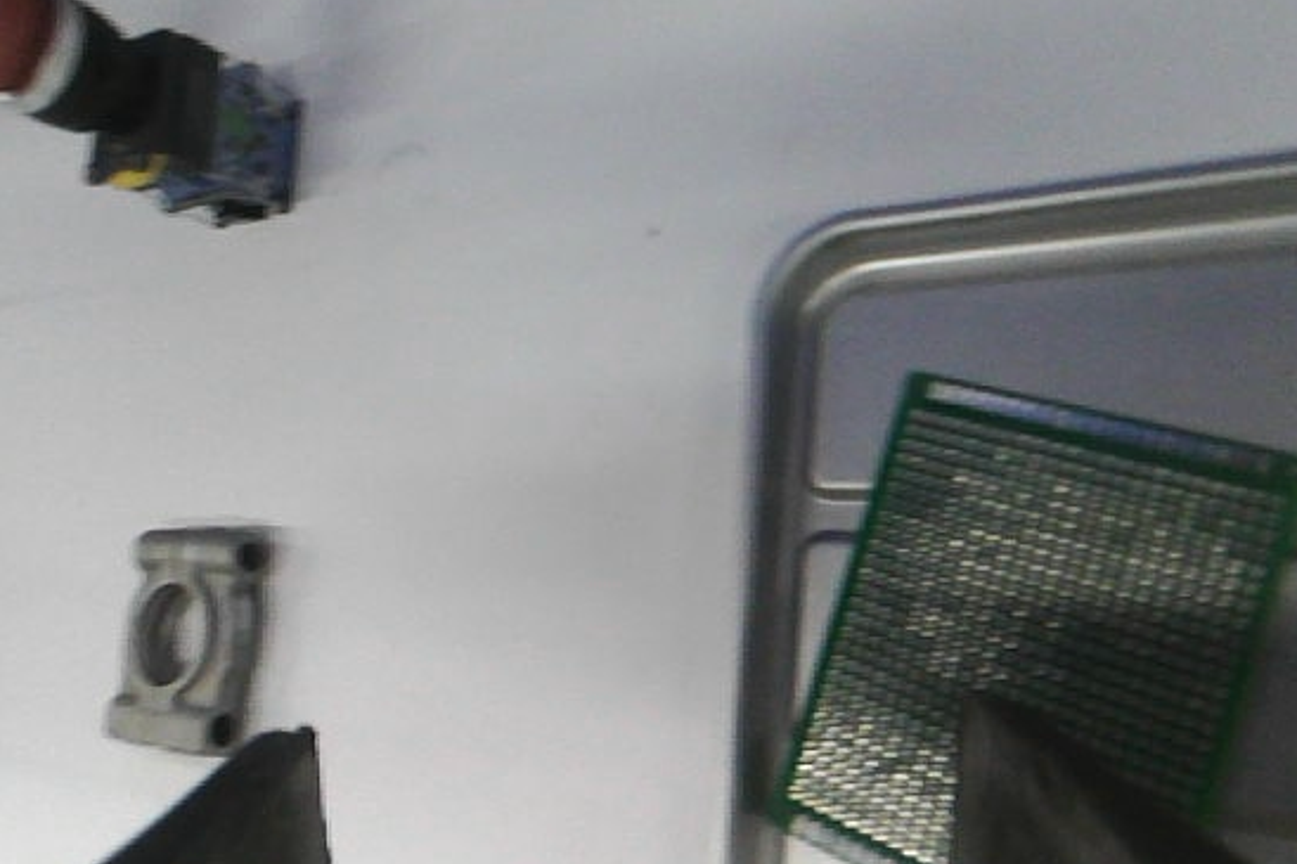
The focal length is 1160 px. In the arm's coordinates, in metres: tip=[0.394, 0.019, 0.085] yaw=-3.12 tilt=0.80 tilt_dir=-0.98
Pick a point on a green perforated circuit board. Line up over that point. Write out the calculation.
Green perforated circuit board: pixel (1049, 630)
Going straight down, the gripper lands at: (899, 812)
Error right in the image ≈ 0.026 m
Error up in the image ≈ 0.025 m
Image right, in the arm's axes = (cos(yaw), sin(yaw)) = (cos(-3.12), sin(-3.12)) = (-1.000, -0.022)
Image up, in the arm's axes = (-sin(yaw), cos(yaw)) = (0.022, -1.000)
Move = error right × image right + error up × image up = 0.026 × (-1.000, -0.022) + 0.025 × (0.022, -1.000) = (-0.025, -0.026) m
Target = tip + move = (0.394, 0.019) + (-0.025, -0.026) = (0.369, -0.007) m
Distance to move = √((-0.025)² + (-0.026)²) = 0.036 m
Lined up before moving (within 0.02 m)? 0.036 ≥ 0.02, so no
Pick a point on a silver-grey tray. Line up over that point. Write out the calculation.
Silver-grey tray: pixel (777, 417)
Going straight down, the gripper lands at: (899, 812)
Error right in the image ≈ -0.015 m
Error up in the image ≈ 0.067 m
Image right, in the arm's axes = (cos(yaw), sin(yaw)) = (cos(-3.12), sin(-3.12)) = (-1.000, -0.022)
Image up, in the arm's axes = (-sin(yaw), cos(yaw)) = (0.022, -1.000)
Move = error right × image right + error up × image up = -0.015 × (-1.000, -0.022) + 0.067 × (0.022, -1.000) = (0.016, -0.067) m
Target = tip + move = (0.394, 0.019) + (0.016, -0.067) = (0.410, -0.048) m
Distance to move = √(0.016² + (-0.067)²) = 0.069 m
Lined up before moving (within 0.02 m)? 0.069 ≥ 0.02, so no
